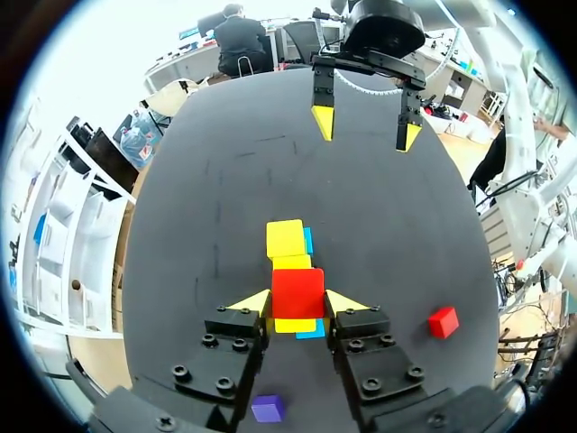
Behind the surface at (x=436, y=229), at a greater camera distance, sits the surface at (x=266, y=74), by 0.24 m.
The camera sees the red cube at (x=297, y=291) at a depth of 0.10 m.
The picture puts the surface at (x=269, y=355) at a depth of 0.19 m.
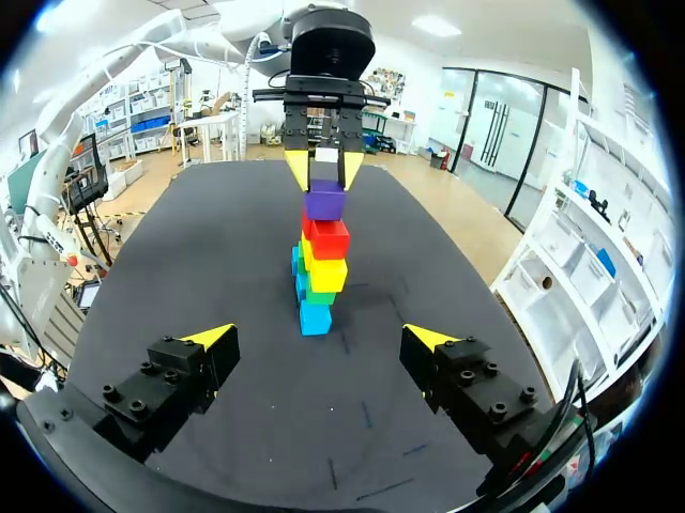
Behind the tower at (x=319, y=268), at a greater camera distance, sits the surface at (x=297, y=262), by 0.10 m.
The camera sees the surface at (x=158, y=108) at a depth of 2.60 m.
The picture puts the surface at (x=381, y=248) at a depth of 0.39 m.
